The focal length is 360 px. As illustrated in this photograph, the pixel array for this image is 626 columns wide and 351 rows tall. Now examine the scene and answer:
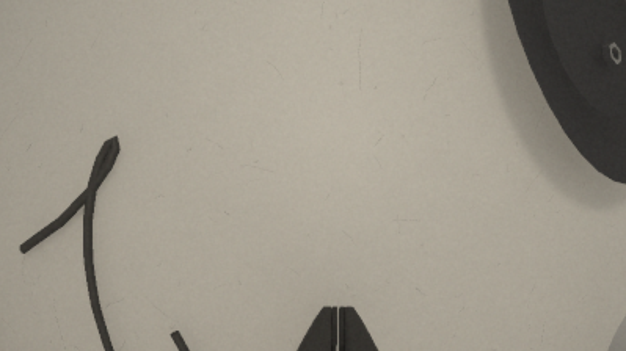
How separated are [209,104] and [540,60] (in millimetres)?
147

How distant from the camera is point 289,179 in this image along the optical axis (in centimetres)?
13.8

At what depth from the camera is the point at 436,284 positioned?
14.8 cm

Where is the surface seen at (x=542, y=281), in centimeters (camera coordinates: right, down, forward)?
(12.3, 5.8, 15.8)

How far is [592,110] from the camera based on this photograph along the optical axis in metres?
0.15

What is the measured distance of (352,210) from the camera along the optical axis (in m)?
0.14

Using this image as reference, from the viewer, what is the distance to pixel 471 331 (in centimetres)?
15.2

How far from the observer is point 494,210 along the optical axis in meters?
0.15

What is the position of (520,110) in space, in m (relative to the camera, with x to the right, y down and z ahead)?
(0.101, -0.033, 0.152)

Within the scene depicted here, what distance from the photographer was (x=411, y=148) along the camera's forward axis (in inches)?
5.68

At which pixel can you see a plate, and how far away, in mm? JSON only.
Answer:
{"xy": [581, 13], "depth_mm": 154}

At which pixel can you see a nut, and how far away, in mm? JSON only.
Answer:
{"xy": [614, 52], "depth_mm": 155}

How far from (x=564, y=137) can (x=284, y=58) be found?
150 millimetres

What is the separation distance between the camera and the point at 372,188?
14.2cm
